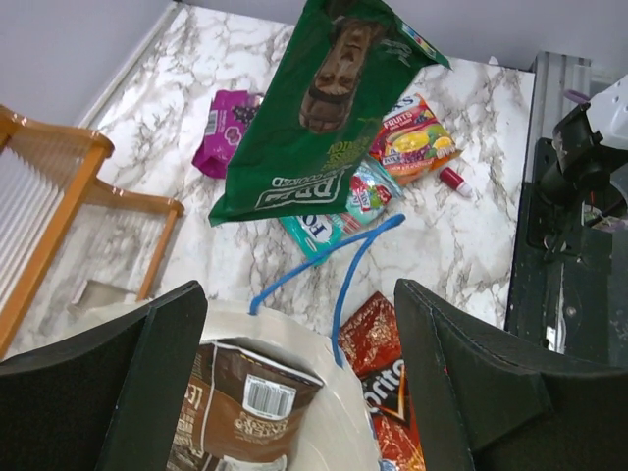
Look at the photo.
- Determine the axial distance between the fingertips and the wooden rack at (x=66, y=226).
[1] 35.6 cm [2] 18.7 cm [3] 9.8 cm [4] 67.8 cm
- 2
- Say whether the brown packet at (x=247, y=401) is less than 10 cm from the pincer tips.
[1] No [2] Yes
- 1
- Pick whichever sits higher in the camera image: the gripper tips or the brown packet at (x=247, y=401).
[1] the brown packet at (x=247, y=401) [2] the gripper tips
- 2
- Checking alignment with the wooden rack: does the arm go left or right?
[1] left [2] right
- 1
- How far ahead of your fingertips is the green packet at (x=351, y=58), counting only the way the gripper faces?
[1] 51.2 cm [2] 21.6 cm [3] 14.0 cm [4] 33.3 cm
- 2
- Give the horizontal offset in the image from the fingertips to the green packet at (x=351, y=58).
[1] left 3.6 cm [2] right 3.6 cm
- 2
